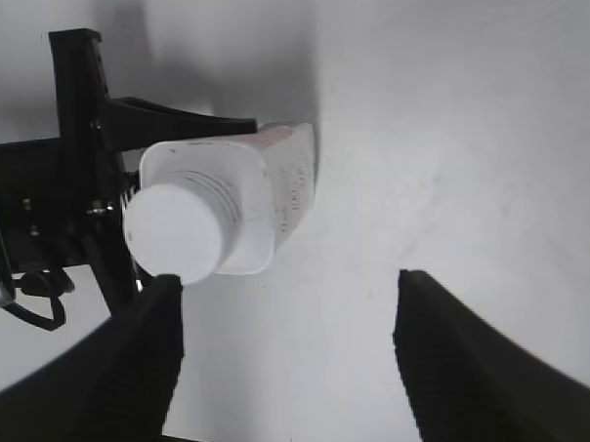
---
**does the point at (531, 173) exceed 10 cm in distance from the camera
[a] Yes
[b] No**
[a] Yes

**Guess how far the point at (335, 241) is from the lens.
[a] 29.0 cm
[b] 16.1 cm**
[a] 29.0 cm

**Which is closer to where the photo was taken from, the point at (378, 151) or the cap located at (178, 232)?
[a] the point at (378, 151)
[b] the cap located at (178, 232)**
[b] the cap located at (178, 232)

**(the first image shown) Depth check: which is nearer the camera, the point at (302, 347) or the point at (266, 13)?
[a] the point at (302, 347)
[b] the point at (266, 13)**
[b] the point at (266, 13)

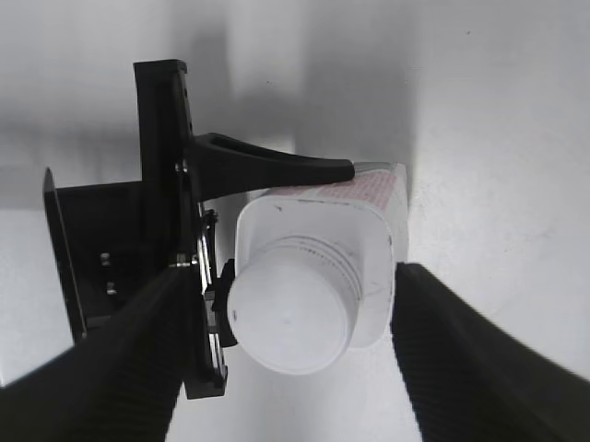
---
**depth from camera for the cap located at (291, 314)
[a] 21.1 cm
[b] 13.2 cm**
[b] 13.2 cm

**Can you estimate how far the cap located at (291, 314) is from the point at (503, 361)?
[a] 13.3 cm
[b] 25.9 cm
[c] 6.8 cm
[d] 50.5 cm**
[c] 6.8 cm

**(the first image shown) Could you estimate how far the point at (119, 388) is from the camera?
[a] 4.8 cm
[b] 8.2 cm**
[b] 8.2 cm

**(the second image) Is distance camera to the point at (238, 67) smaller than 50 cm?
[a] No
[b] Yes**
[b] Yes

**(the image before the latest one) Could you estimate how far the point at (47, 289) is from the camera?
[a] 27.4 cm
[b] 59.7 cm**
[a] 27.4 cm

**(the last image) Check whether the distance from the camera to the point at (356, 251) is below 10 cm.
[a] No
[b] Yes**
[a] No

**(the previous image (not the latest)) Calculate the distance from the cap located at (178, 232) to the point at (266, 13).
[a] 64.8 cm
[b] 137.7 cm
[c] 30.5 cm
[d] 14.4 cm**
[d] 14.4 cm

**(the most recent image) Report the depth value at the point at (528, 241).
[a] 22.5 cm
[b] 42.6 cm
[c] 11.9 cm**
[a] 22.5 cm

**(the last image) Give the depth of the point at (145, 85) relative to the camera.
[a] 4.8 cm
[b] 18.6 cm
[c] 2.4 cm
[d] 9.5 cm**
[b] 18.6 cm

